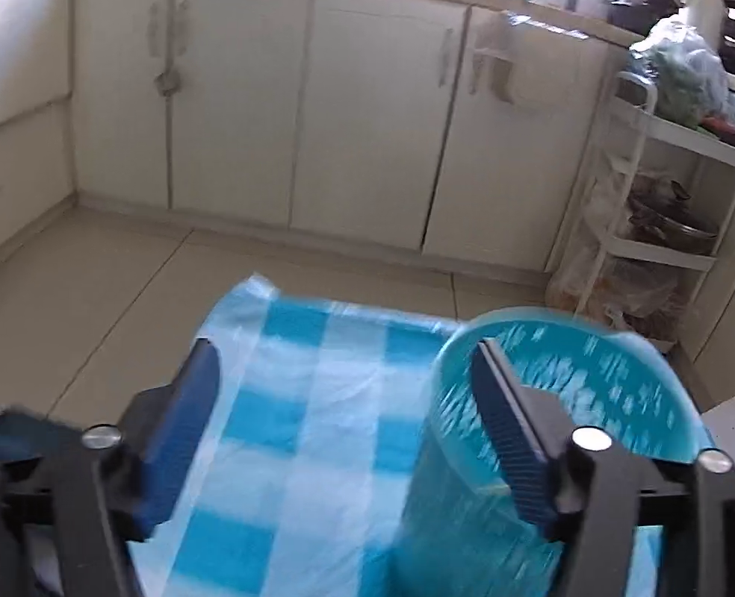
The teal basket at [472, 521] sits 0.16 meters from the camera.
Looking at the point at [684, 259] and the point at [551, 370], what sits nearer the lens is the point at [551, 370].
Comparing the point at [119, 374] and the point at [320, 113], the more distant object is the point at [320, 113].
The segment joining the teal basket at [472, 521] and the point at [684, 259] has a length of 1.05 meters.
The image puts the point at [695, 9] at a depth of 0.82 meters.
